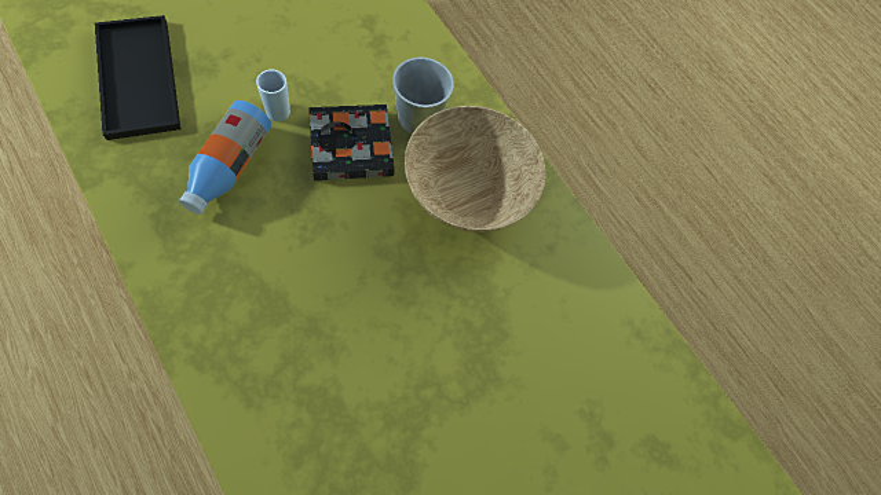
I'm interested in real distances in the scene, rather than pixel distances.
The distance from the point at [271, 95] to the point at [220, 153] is 10.1 centimeters.
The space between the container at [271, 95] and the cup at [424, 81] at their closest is 13.7 centimeters.
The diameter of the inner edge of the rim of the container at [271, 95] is 3.4 centimeters.
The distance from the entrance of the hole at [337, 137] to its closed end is 1.3 centimeters.
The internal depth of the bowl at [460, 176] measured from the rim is 7.3 centimeters.
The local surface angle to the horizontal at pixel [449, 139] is 52°.
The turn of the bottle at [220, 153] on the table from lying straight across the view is 68°.
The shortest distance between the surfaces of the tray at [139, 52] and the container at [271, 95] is 11.2 centimeters.
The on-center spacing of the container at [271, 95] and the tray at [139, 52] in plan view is 19.5 centimeters.
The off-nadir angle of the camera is 24°.
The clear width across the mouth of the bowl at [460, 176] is 17.4 centimeters.
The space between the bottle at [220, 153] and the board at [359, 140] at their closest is 5.0 centimeters.
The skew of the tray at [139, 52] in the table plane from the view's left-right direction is 75°.
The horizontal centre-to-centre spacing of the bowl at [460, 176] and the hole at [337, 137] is 18.8 centimeters.
